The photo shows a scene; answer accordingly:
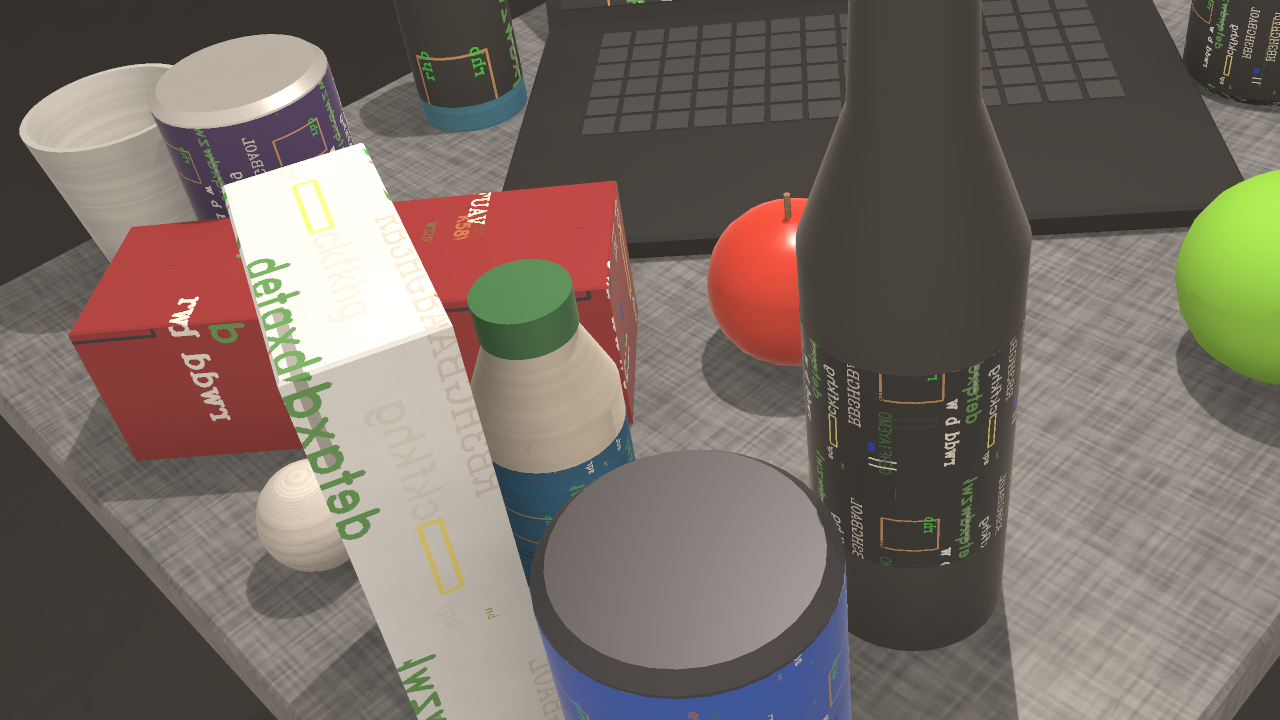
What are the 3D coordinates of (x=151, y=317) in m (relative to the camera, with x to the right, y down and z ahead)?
(-0.181, -0.016, 0.468)

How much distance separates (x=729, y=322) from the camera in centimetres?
48.0

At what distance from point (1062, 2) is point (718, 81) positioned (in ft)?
0.63

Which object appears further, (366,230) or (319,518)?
(319,518)

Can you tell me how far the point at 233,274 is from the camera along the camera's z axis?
1.583 feet

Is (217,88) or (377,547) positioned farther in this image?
(217,88)

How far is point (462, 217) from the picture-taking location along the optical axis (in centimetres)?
49.2

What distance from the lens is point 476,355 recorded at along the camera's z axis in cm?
46.8

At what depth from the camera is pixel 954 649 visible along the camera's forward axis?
39.3 cm

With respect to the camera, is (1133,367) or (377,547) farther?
(1133,367)

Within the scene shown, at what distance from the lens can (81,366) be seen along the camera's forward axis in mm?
565

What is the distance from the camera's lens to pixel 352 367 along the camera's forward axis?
0.26 m

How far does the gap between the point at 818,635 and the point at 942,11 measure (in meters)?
0.14

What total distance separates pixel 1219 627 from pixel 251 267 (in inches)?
11.88

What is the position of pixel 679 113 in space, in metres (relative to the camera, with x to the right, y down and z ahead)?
(0.020, -0.125, 0.641)

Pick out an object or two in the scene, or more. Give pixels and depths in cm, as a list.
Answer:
- laptop (776, 98): 64.0 cm
- box (392, 435): 27.8 cm

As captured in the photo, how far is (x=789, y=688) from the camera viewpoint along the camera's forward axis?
0.28 meters

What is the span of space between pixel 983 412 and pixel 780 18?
0.43 metres
